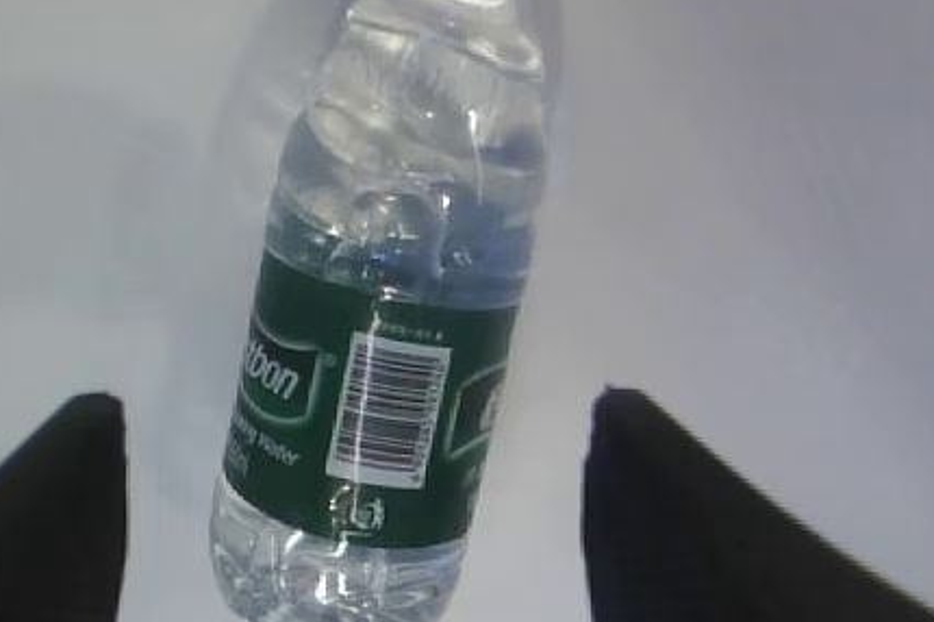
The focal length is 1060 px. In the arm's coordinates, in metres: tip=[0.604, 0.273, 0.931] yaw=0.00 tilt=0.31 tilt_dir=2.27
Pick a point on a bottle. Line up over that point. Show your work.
Bottle: pixel (411, 166)
Where the gripper would land: (447, 278)
Gap right in the picture: about -0.009 m
Gap up in the picture: about 0.023 m
Picture right, in the arm's axes = (cos(yaw), sin(yaw)) = (cos(0.00), sin(0.00)) = (1.000, 0.000)
Picture up, in the arm's axes = (-sin(yaw), cos(yaw)) = (0.000, 1.000)
Move = gap right * picture right + gap up * picture up = -0.009 * (1.000, 0.000) + 0.023 * (0.000, 1.000) = (-0.009, 0.023) m
Goal = tip + move = (0.604, 0.273) + (-0.009, 0.023) = (0.595, 0.296) m
Distance to move = sqrt((-0.009)^2 + 0.023^2) = 0.025 m
Lined up before moving (within 0.02 m)? 0.025 >= 0.02, so no
